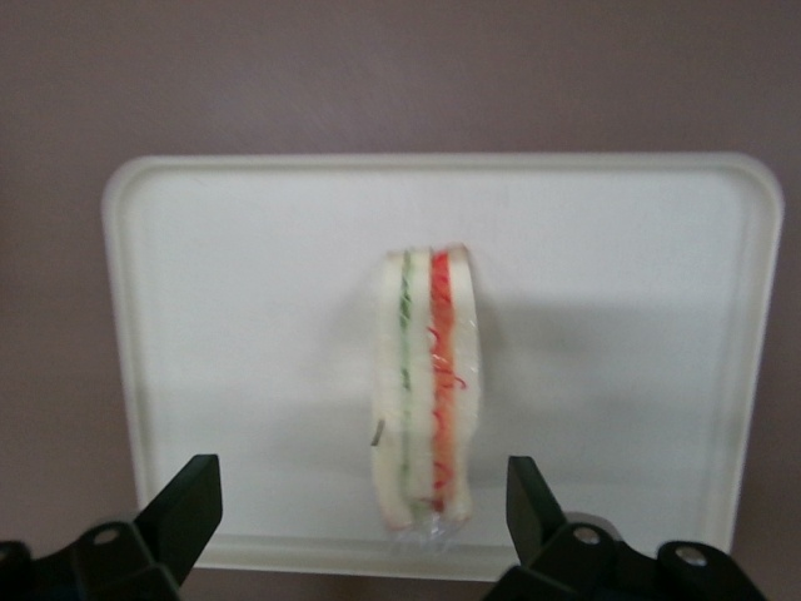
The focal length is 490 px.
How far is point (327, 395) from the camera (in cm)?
30.6
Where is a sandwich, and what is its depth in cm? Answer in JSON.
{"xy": [426, 402], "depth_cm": 23.0}
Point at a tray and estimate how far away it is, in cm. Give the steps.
Location: (252, 249)
Opposite edges: (121, 370), (758, 366)
Apparent span = sqrt((758 - 121)^2 + (370 - 366)^2) = 637 px
Actual span: about 39.2 cm
Distance from the camera = focal length * actual span / apparent span = 490 * 39.2 / 637 = 30.2 cm
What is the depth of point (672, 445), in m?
0.297
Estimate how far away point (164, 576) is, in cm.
8.6
